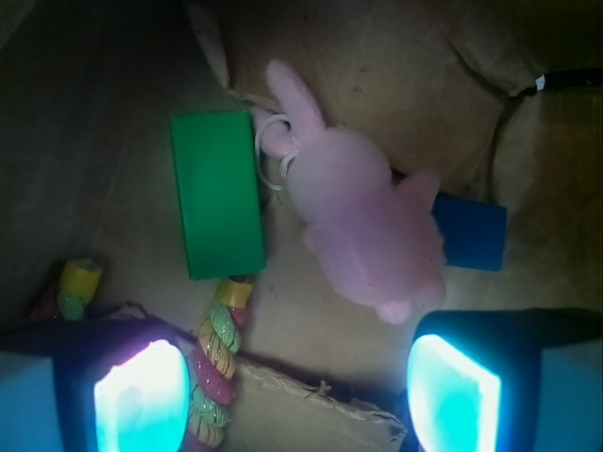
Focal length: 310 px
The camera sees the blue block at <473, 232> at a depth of 13.7 cm.
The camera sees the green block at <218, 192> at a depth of 11.6 cm.
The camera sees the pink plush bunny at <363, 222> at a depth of 10.6 cm.
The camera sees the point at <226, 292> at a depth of 12.0 cm.
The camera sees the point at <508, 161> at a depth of 14.5 cm.
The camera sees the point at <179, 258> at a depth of 12.7 cm.
